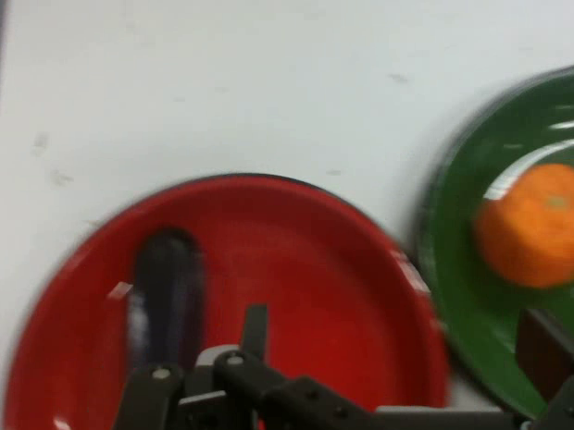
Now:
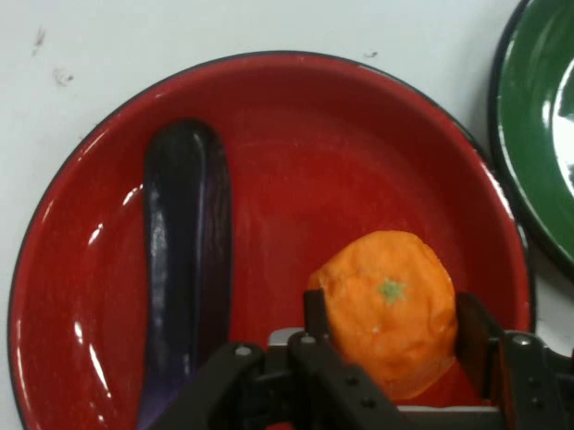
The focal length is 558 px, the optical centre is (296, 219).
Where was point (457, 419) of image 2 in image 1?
on the gripper
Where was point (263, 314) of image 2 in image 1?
hidden
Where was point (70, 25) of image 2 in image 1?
[70, 129]
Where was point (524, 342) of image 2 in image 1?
on the gripper
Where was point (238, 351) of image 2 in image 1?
on the gripper
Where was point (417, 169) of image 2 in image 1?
[362, 275]
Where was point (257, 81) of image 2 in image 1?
[232, 196]
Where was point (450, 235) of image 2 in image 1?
[388, 332]
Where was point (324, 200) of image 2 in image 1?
[286, 296]
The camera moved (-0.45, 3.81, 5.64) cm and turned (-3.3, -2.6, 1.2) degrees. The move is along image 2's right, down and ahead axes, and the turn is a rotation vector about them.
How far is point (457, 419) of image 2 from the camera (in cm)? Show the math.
In image 1: it moves with the camera, so can't triangulate
Depth ≈ 10.9 cm
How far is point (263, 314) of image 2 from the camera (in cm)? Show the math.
In image 1: hidden, so can't triangulate
Depth ≈ 28.2 cm
